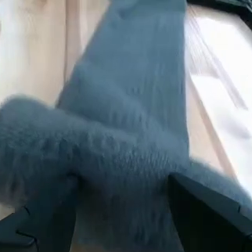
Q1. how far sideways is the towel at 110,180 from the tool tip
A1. 0.3 inches left.

